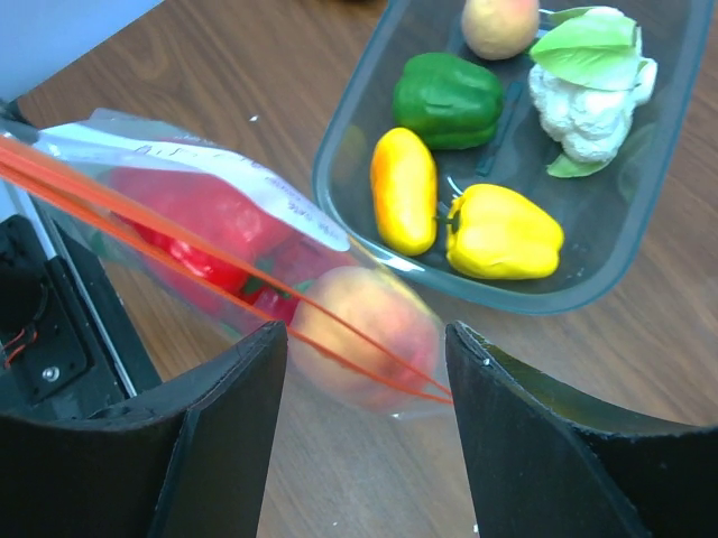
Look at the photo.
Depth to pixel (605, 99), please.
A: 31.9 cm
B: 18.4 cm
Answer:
A
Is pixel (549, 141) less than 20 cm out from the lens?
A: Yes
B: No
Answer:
B
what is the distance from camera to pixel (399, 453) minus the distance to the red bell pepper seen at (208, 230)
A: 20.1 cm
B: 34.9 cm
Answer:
A
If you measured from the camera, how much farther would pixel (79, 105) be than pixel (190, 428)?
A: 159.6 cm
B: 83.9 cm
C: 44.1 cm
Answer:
C
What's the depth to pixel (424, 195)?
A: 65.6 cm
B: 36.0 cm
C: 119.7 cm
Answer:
B
